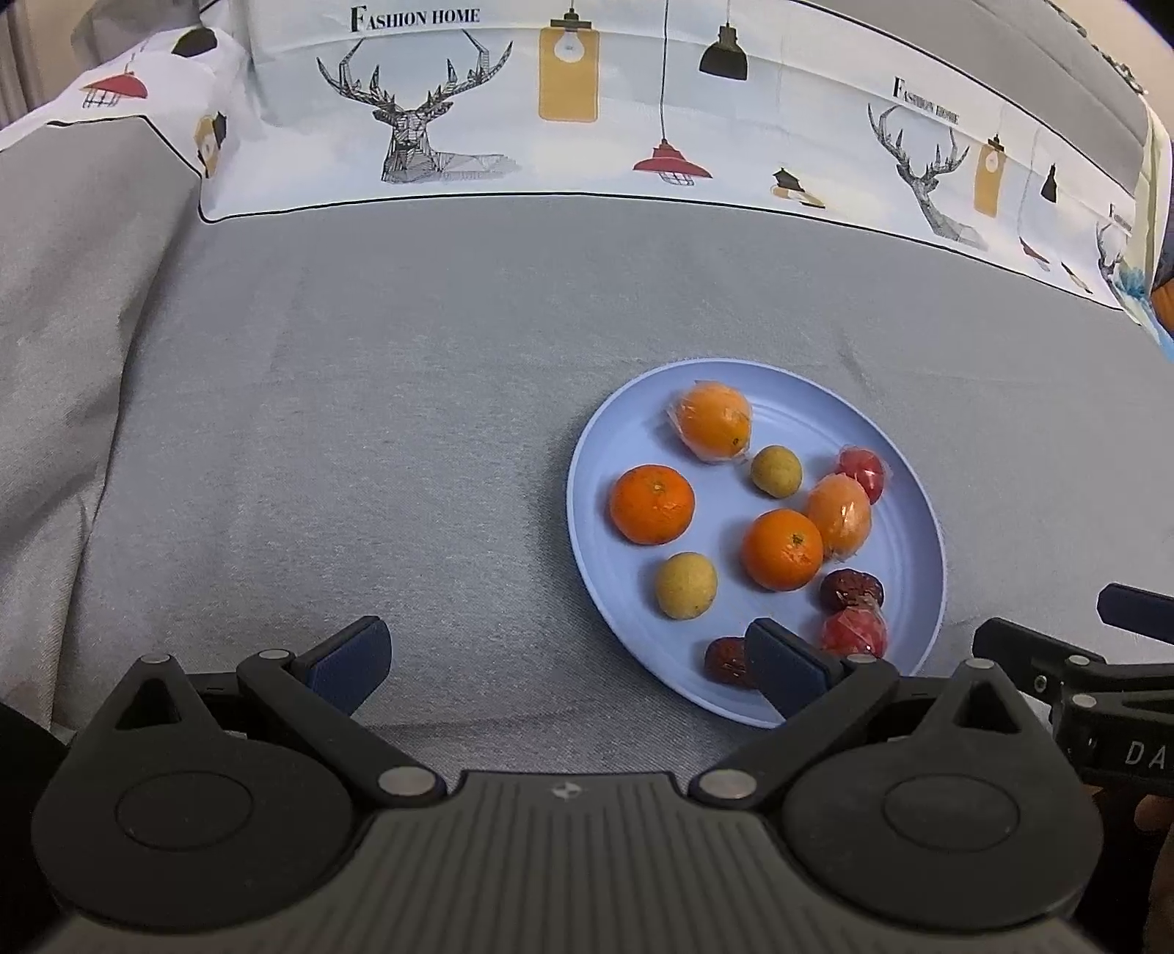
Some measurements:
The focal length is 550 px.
Input: Teleop here, how wide is the yellow fruit located at (687, 577) so I can set the jaws (cm)? Roughly is fine. Answer in a sentence.
Output: The yellow fruit located at (687, 577) is approximately 3 cm in width.
Input: The red fruit located at (862, 465) from the yellow fruit located at (687, 577), distance (cm)? Roughly is fine. Answer in a sentence.
Output: A straight line from the red fruit located at (862, 465) to the yellow fruit located at (687, 577) would be 12 cm long.
